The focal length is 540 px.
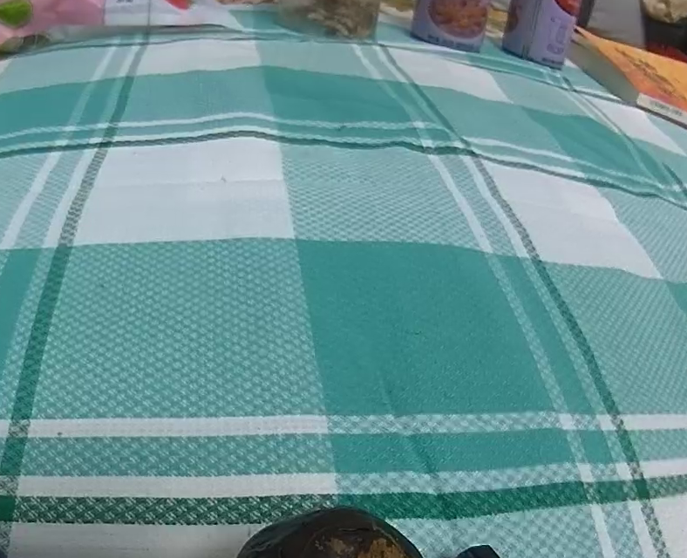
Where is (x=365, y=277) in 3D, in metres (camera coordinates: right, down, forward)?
(0.007, -0.001, 0.175)

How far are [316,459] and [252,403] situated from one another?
2.2 centimetres

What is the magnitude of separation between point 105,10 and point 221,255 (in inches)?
11.46

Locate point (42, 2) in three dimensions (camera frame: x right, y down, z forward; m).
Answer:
(-0.204, -0.223, 0.322)

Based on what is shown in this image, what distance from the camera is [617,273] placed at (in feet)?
0.694

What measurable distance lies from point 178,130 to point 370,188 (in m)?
0.095

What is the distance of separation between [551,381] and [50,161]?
0.215m

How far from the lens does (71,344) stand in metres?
0.136

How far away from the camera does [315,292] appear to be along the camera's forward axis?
166 mm

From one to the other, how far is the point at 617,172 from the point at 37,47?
0.409 meters

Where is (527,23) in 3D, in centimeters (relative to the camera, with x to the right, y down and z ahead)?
(18.0, -24.2, 44.4)

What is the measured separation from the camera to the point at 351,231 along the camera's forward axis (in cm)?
19.3

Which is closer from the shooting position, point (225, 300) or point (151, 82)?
point (225, 300)

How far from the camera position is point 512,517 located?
119 mm

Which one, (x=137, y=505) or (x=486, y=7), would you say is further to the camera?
(x=486, y=7)

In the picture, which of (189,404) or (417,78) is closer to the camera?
(189,404)

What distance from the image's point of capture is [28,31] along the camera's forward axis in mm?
328

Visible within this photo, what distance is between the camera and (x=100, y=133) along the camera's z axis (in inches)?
9.17

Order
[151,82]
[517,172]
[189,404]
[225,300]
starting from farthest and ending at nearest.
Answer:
[151,82] > [517,172] > [225,300] > [189,404]

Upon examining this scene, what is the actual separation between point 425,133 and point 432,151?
0.064 feet

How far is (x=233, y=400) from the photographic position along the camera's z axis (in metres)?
0.131

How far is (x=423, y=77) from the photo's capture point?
0.348 meters

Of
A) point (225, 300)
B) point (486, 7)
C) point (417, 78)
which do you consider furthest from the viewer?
point (486, 7)
